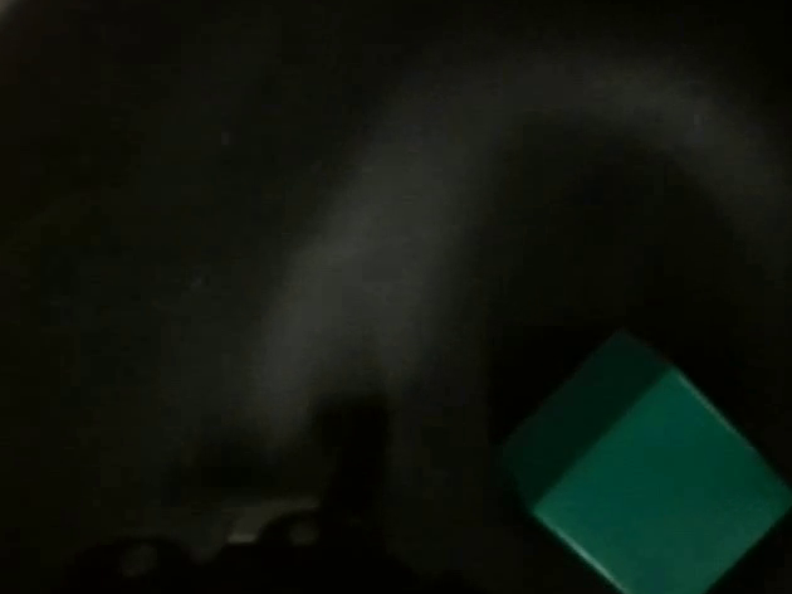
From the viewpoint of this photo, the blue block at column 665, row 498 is 5.5 inches away.
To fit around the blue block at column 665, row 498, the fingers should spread 1.5 inches.
